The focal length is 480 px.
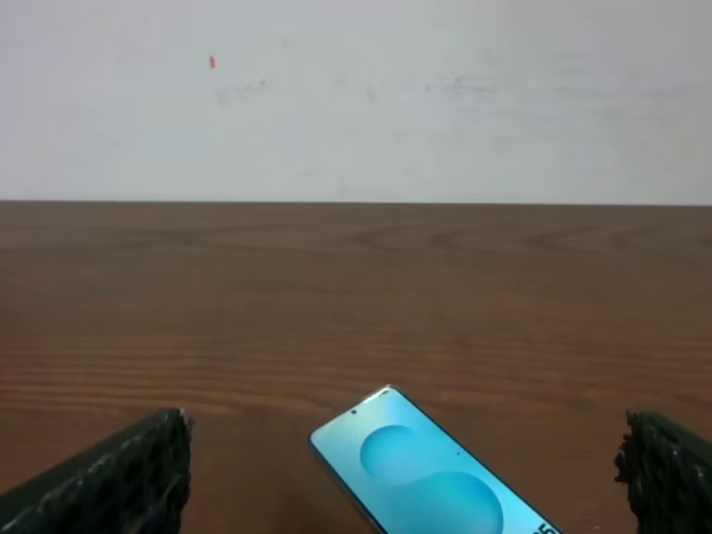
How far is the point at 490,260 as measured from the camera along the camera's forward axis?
485 millimetres

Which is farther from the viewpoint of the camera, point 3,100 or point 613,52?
point 3,100

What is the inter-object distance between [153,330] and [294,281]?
0.412 ft

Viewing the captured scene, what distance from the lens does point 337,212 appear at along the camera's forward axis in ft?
1.943

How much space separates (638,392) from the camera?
0.321m

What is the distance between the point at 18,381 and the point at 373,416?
251mm

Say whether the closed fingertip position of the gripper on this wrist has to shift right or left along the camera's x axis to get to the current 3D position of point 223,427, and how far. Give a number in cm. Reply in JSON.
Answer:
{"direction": "left", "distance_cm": 9.2}

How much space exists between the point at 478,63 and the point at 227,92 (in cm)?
28.8

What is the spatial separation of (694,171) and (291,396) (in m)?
0.579

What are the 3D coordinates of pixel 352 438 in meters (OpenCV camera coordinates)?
(-0.001, 0.103, 0.291)

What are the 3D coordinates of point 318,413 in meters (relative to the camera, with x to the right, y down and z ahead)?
(-0.024, 0.096, 0.321)

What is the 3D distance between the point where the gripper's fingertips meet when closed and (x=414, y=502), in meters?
0.184

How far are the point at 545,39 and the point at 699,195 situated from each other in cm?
30.2

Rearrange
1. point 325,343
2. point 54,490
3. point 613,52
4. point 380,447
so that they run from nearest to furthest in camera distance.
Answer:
1. point 54,490
2. point 380,447
3. point 325,343
4. point 613,52

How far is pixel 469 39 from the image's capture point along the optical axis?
52.0cm

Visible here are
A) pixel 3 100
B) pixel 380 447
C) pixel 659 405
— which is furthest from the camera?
pixel 3 100

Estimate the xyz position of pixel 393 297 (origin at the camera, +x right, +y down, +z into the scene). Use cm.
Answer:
(3.5, 2.7, 43.2)

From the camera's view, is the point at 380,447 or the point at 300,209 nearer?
the point at 380,447

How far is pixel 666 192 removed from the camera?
593 millimetres

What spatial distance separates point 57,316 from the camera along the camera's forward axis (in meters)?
0.428

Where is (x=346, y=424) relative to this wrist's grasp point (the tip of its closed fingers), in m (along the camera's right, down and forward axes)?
(-0.014, 0.064, 0.205)

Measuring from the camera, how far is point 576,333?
0.380 metres

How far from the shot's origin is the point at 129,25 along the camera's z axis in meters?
0.544

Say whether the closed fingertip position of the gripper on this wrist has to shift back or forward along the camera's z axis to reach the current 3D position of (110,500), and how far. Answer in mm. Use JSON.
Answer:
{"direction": "back", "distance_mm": 18}

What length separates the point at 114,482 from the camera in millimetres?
77

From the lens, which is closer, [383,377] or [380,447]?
[380,447]

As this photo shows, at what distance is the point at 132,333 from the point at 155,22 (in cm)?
34.6
